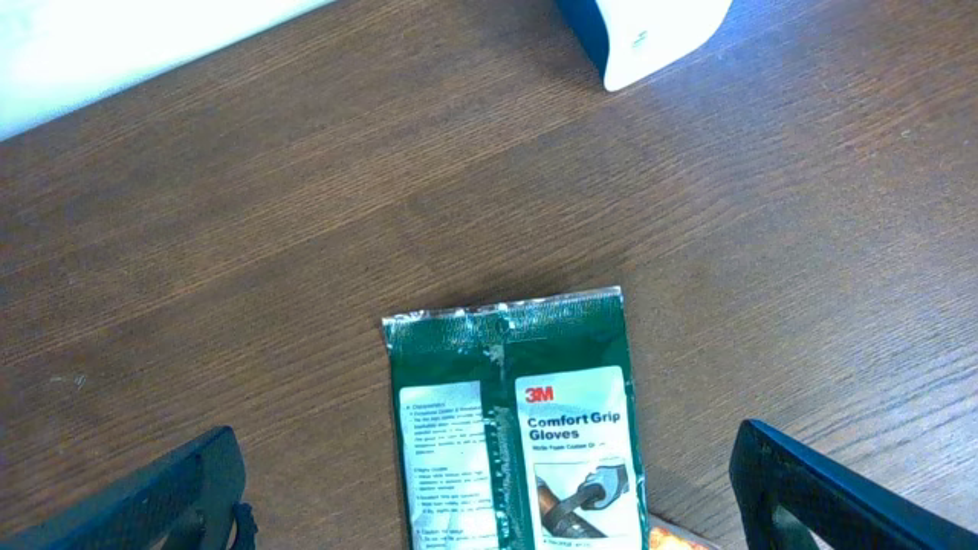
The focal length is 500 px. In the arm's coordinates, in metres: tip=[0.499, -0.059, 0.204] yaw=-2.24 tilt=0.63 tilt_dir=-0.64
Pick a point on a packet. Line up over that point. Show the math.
Packet: pixel (511, 372)
Going straight down, the gripper lands at: (494, 392)
Error right in the picture ≈ 0.009 m
Error up in the picture ≈ 0.011 m
Picture right, in the arm's axes = (cos(yaw), sin(yaw)) = (cos(-2.24), sin(-2.24)) = (-0.620, -0.784)
Picture up, in the arm's axes = (-sin(yaw), cos(yaw)) = (0.784, -0.620)
Move = error right × picture right + error up × picture up = 0.009 × (-0.620, -0.784) + 0.011 × (0.784, -0.620) = (0.003, -0.014) m
Target = tip + move = (0.499, -0.059) + (0.003, -0.014) = (0.502, -0.073) m
Length of the move = √(0.003² + (-0.014)²) = 0.014 m
Already lined up (within 0.02 m)? 0.014 < 0.02, so yes
